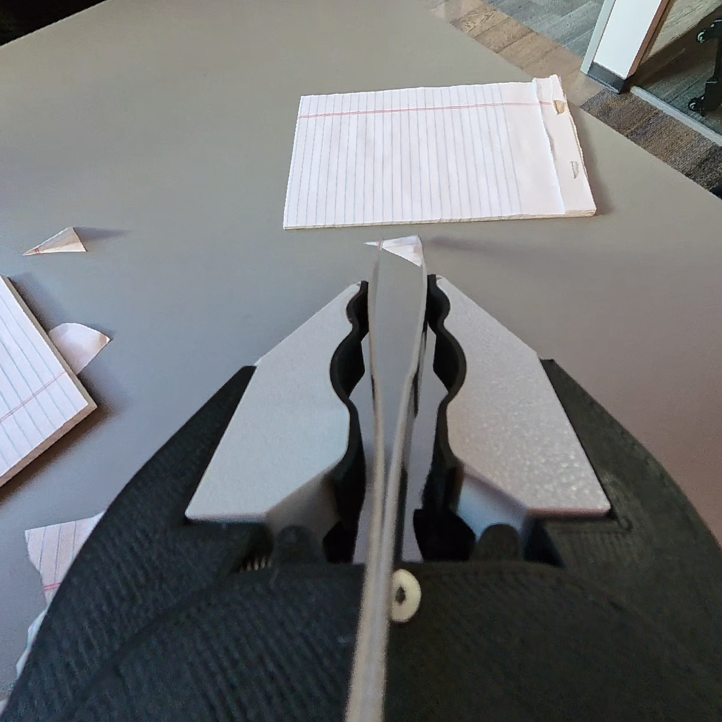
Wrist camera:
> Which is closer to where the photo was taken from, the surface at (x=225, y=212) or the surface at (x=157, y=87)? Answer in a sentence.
The closer one is the surface at (x=225, y=212).
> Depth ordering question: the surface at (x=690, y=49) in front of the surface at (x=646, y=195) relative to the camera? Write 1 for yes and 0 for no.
0
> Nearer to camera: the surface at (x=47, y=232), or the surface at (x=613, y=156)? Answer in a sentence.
The surface at (x=613, y=156) is nearer.
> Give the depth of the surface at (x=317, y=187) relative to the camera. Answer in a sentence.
That's 27.0 cm.
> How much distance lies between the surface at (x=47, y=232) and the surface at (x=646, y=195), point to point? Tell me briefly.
Around 40.7 cm.
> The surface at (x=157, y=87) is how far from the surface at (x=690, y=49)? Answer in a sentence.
They're about 238.1 cm apart.
